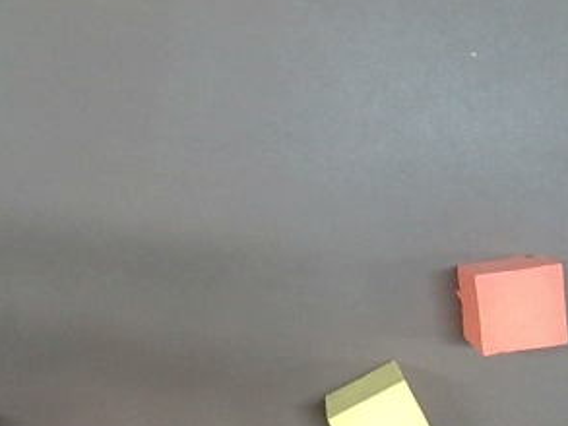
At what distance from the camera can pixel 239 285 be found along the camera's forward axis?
1.921 feet

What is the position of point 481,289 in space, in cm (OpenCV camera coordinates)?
(13.8, 5.4, 52.2)

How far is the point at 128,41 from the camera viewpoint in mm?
575

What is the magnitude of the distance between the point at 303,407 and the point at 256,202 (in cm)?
16.8

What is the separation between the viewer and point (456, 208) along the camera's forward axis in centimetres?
57.7

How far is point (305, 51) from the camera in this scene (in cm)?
57.2

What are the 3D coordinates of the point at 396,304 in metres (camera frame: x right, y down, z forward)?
(0.088, 0.072, 0.583)

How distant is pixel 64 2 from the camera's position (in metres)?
0.574

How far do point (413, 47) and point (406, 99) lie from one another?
0.038 meters

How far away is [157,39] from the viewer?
57.4cm

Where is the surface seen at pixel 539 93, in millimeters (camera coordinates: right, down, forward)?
(191, -88, 569)

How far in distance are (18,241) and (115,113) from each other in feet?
0.416

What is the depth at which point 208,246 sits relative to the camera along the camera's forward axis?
584mm

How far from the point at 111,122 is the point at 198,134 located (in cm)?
6.7

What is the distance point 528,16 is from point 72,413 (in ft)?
1.535

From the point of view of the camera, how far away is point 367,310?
0.584m

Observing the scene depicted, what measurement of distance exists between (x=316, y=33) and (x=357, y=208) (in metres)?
0.133

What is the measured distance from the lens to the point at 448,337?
58.4cm
